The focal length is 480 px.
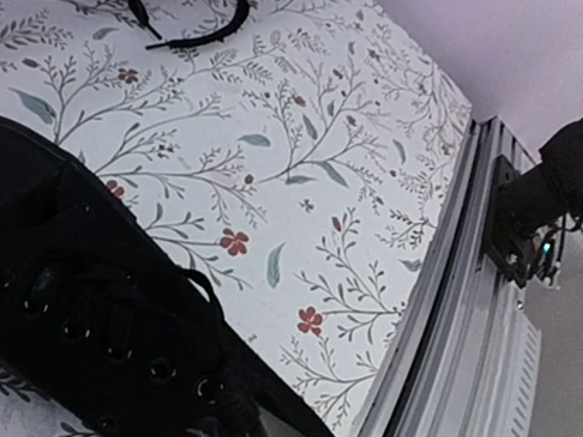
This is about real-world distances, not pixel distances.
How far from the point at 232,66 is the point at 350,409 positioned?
249 millimetres

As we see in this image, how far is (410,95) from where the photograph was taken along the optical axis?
50.8 centimetres

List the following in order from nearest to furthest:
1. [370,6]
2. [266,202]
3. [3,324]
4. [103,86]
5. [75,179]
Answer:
[3,324] → [75,179] → [103,86] → [266,202] → [370,6]

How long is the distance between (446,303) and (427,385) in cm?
7.8

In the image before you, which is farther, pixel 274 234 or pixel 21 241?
pixel 274 234

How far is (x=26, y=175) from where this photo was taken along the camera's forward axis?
0.161m

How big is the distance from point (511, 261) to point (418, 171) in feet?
0.432

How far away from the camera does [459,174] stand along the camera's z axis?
49.2cm

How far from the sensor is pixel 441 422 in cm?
29.9

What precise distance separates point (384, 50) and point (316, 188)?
277 millimetres

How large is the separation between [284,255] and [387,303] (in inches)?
3.42

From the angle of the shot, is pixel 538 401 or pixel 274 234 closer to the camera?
pixel 274 234

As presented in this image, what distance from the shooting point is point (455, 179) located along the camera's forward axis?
476mm

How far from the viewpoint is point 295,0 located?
462 millimetres

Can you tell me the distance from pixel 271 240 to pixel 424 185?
0.659 feet

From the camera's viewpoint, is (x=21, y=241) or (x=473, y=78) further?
(x=473, y=78)

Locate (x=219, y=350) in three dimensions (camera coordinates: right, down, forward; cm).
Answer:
(-2.4, 4.6, 16.2)

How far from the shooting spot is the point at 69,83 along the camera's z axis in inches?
9.70

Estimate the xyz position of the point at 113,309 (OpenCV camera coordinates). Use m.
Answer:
(-0.060, 0.032, 0.154)

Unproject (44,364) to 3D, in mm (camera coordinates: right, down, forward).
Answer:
(-82, 51, 144)

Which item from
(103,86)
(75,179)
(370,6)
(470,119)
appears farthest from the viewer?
(470,119)

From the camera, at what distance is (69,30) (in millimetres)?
264

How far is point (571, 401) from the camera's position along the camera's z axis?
1.409ft
